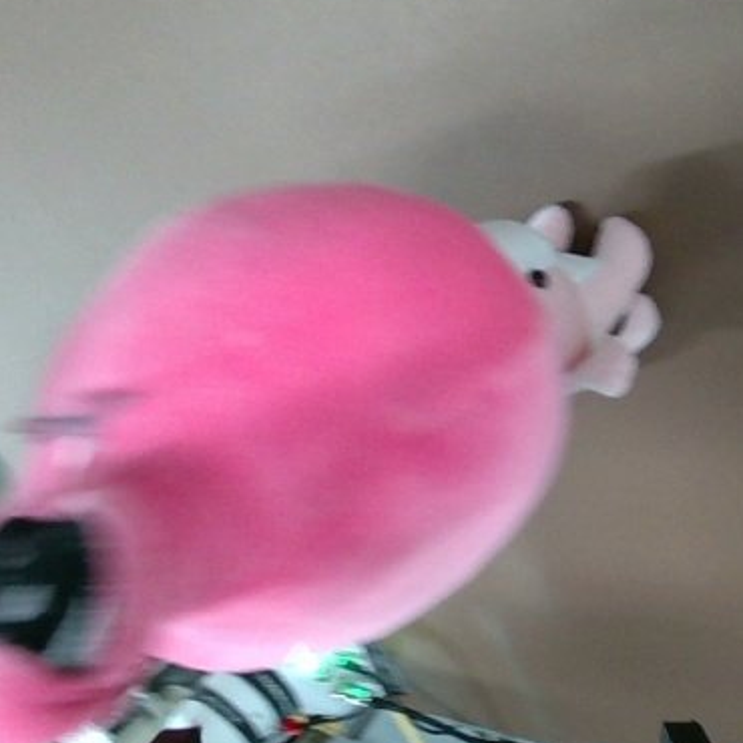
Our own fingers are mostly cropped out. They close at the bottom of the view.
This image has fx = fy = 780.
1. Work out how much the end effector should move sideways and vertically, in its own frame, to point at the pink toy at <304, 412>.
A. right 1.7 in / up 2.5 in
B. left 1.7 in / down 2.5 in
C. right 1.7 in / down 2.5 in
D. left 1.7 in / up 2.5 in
D
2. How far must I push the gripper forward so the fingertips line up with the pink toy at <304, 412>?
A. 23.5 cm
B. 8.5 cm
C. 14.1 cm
B
